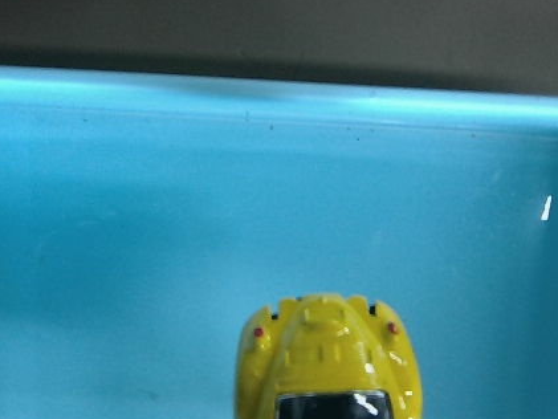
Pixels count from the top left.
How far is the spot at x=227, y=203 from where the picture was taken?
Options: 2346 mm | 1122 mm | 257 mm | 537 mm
257 mm
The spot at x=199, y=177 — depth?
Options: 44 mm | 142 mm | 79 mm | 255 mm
255 mm
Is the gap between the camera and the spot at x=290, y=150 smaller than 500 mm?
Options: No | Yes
Yes
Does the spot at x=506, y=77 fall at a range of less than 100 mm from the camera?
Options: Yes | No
No
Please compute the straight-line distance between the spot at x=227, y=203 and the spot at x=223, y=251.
20 mm.
